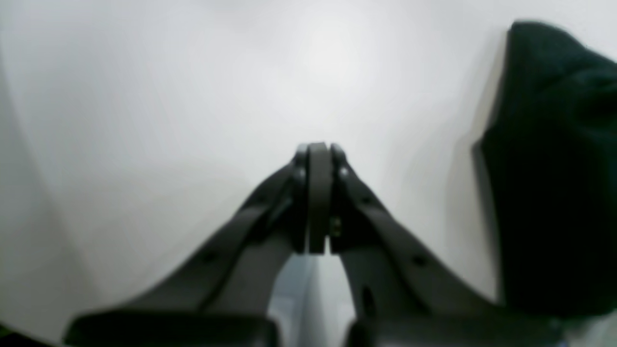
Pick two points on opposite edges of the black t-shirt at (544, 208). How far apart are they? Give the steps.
Actual size ≈ 15.9 cm
Endpoints: (544, 24), (544, 313)
Apparent size = 313 - 24 = 289 px
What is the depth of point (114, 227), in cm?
12.4
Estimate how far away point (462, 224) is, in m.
0.143
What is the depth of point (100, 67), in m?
0.131
